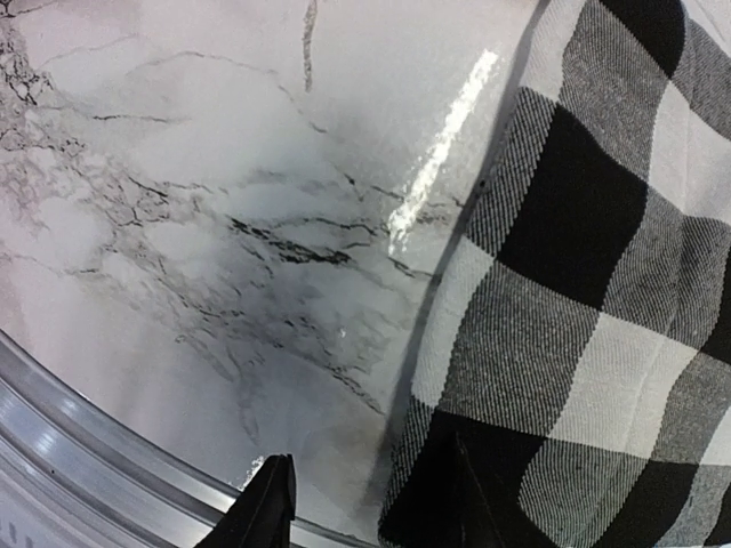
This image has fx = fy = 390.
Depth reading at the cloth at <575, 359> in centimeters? The camera is separated from the cloth by 9.3 cm.
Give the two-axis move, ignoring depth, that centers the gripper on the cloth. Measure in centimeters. Lining the jaws up with the cloth requires a translation of 5.8 cm to the right and 2.5 cm up.
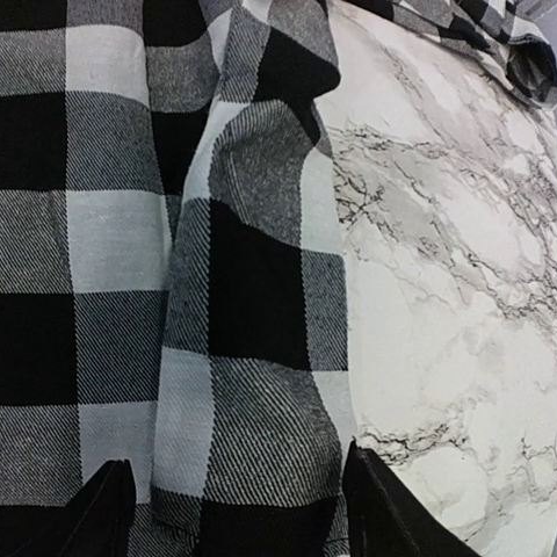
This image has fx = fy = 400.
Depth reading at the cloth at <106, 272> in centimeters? The camera is separated from the cloth at <106, 272> by 13.9 cm.
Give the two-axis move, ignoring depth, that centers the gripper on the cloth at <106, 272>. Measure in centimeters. Lining the jaws up with the cloth at <106, 272> requires a translation of 4.4 cm to the left and 2.8 cm up.
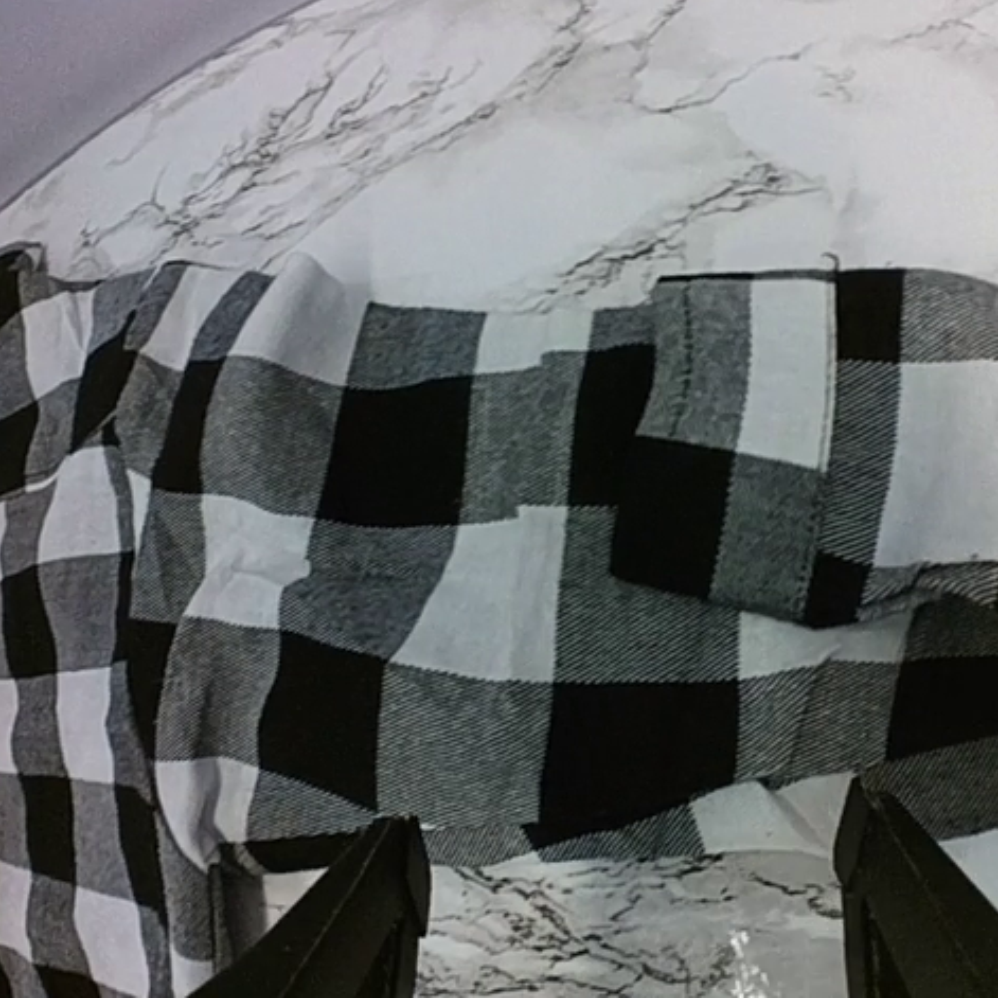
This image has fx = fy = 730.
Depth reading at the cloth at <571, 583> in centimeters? The camera is separated from the cloth at <571, 583> by 15.9 cm.
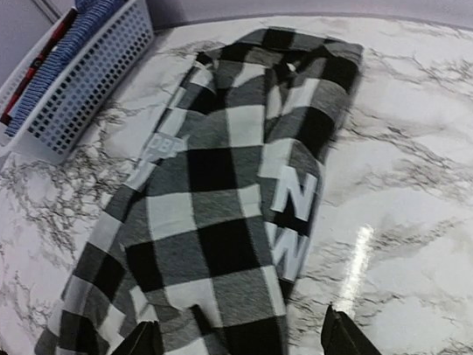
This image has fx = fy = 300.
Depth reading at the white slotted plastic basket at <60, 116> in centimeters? The camera is separated from the white slotted plastic basket by 36.4 cm.
